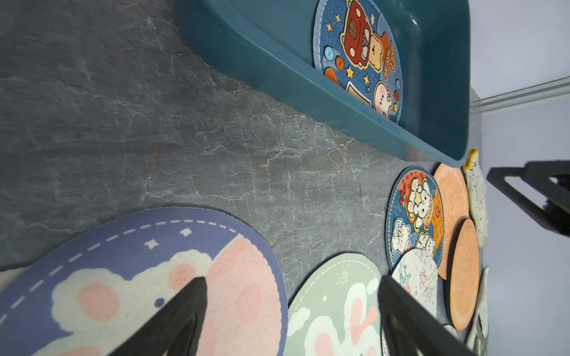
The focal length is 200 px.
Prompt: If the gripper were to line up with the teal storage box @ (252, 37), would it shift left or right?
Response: left

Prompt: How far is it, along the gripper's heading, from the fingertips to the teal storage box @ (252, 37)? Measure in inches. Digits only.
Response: 2.0

